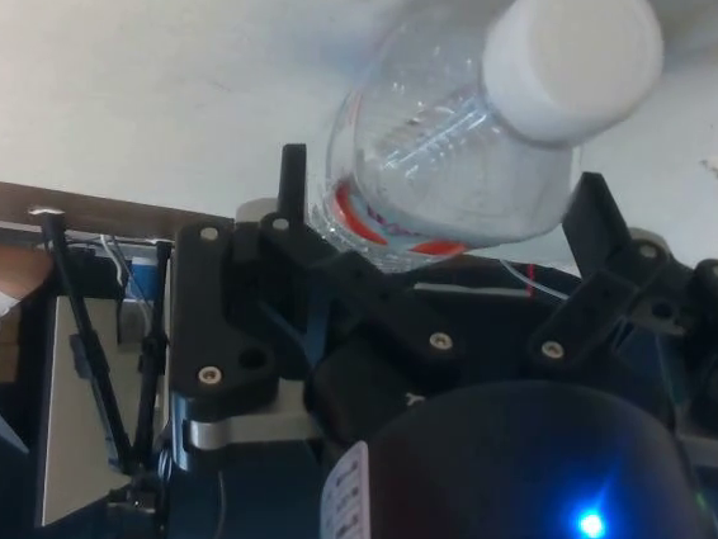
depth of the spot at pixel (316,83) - 28.4 centimeters.
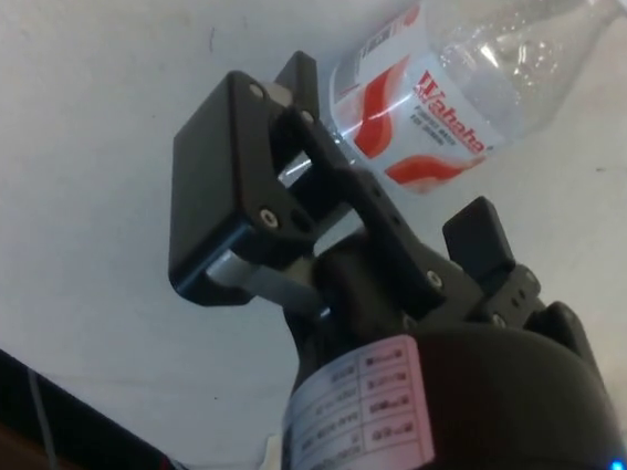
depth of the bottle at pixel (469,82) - 23.9 centimeters.
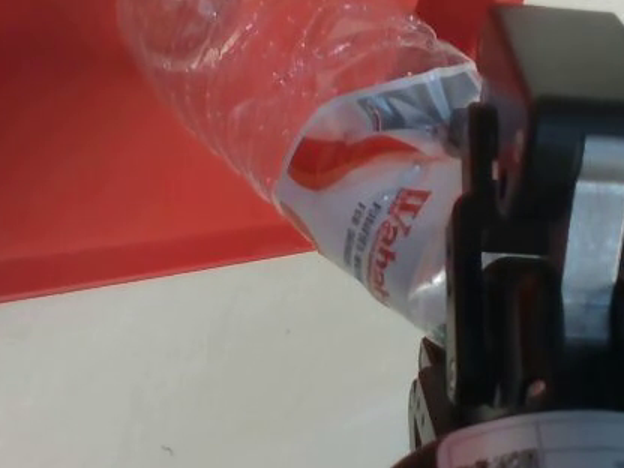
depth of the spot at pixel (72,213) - 35.2 centimeters.
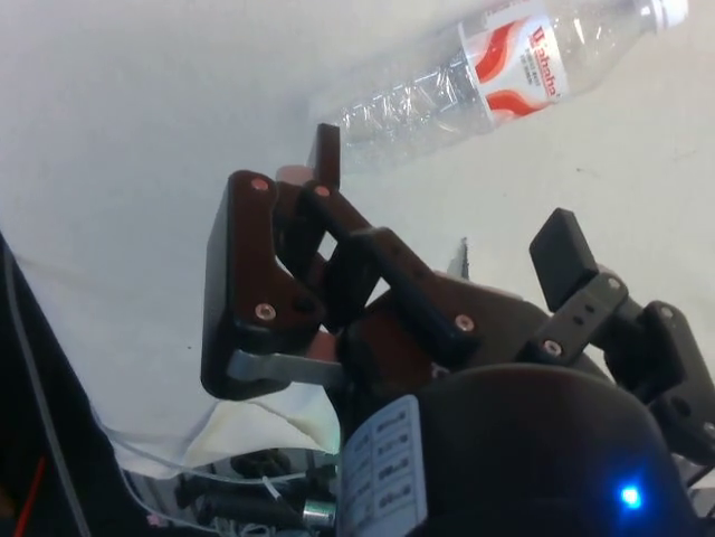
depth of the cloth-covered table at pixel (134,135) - 48.8 centimeters.
